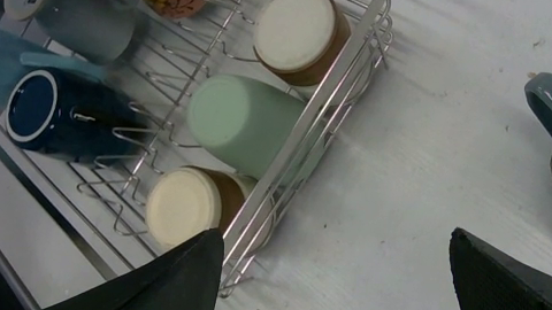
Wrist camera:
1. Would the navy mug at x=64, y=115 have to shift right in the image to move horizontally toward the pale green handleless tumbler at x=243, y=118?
yes
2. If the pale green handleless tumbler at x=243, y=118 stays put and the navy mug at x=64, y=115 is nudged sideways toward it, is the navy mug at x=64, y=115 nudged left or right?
right
